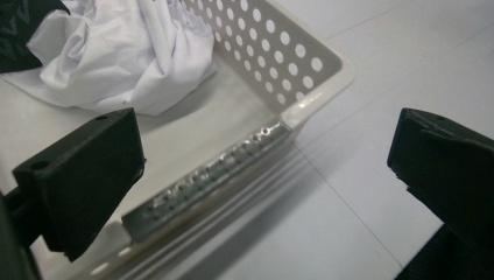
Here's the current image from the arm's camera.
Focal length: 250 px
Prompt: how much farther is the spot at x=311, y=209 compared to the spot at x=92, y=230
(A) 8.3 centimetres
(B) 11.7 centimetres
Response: (B) 11.7 centimetres

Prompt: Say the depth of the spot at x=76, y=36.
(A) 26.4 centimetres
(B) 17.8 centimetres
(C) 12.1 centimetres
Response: (B) 17.8 centimetres

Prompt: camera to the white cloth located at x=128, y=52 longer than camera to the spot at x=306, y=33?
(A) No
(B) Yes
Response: (B) Yes

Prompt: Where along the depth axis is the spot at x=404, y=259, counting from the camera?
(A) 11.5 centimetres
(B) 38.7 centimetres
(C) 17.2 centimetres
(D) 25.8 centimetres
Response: (C) 17.2 centimetres

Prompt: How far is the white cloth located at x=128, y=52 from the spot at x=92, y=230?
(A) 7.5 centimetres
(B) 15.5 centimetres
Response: (B) 15.5 centimetres

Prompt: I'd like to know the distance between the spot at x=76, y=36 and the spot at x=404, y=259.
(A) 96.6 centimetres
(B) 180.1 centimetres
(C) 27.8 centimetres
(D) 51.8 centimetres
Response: (C) 27.8 centimetres

